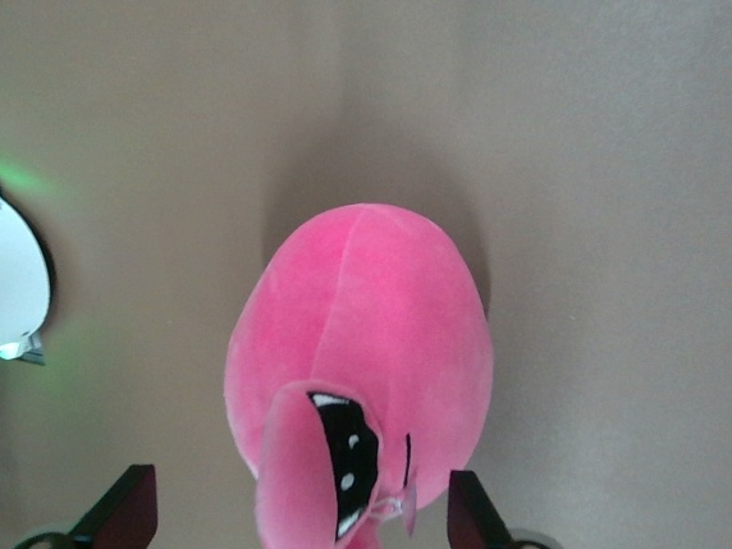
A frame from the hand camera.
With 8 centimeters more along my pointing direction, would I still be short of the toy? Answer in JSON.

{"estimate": false}

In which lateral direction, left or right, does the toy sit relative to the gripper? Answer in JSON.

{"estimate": "right"}

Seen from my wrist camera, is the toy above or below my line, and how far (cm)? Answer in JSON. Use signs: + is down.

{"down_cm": -2.9}

